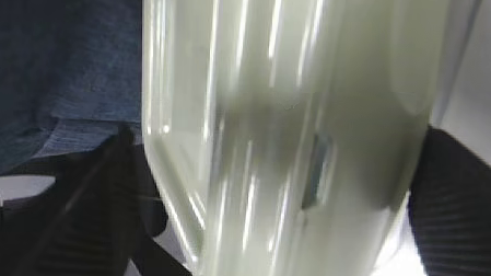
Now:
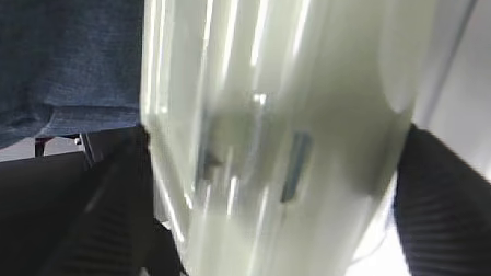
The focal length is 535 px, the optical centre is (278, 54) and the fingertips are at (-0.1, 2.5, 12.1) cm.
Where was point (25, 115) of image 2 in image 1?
[31, 126]
